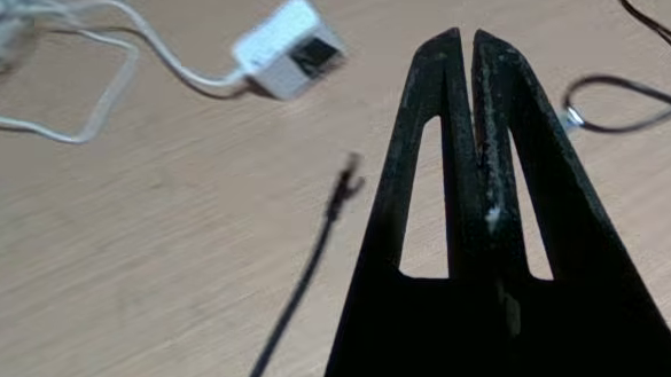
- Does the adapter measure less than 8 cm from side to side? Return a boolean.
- true
